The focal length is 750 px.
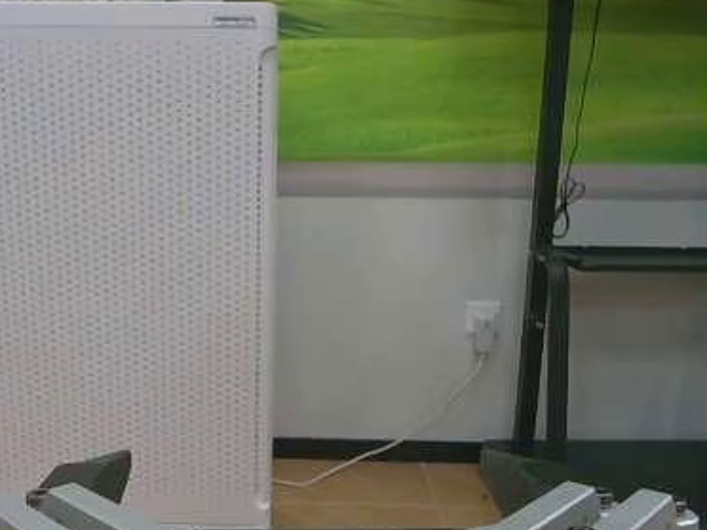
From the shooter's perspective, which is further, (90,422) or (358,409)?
(358,409)

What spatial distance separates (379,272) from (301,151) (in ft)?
1.17

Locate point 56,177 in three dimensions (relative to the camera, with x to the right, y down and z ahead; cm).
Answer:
(-52.2, -15.4, 126.9)

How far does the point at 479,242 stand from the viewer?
74.10 inches

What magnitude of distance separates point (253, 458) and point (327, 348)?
1.814 feet

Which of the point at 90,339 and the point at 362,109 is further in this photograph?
the point at 362,109

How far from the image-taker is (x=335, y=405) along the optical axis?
1933mm

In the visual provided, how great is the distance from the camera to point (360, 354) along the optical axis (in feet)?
6.28

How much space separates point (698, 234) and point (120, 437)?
1443 millimetres

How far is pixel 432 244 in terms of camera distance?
1.88 metres

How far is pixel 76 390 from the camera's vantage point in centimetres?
134.2

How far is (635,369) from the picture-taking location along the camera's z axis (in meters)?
1.97

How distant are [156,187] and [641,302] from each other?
4.132ft

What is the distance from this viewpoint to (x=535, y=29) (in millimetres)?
1797

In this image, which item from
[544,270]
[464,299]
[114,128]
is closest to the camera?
[114,128]

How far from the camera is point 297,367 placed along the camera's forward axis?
6.258ft

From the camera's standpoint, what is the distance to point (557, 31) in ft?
5.47

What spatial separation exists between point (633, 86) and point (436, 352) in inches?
30.79

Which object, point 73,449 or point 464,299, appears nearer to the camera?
point 73,449

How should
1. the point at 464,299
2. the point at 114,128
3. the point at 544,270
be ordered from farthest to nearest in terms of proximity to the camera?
the point at 464,299
the point at 544,270
the point at 114,128

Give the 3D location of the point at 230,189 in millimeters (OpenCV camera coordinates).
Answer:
(-215, -132, 1298)

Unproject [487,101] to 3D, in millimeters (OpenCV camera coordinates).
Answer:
(310, -382, 1819)

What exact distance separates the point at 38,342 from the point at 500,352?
1133mm
